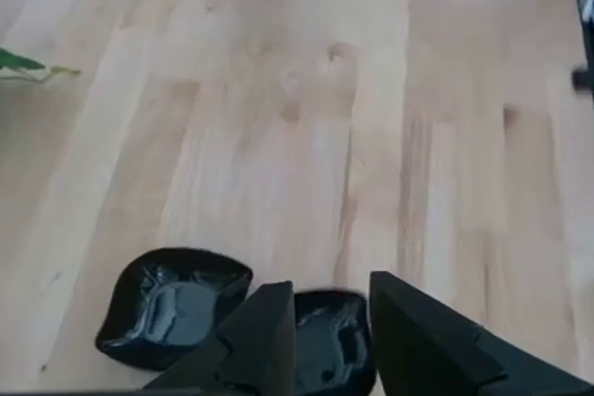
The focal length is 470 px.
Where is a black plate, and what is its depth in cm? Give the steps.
Position in the image: (182, 286)
Edge pixels: (151, 369), (195, 250)
Size in pixels = sqrt((195 - 151)**2 + (369 - 250)**2) = 127 px
Actual size ~ 8.3 cm
Depth = focal length * actual size / size in pixels = 470 * 8.3 / 127 = 30.7 cm
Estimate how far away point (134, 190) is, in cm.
37.2
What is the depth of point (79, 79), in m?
0.414
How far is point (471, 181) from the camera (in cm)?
39.9
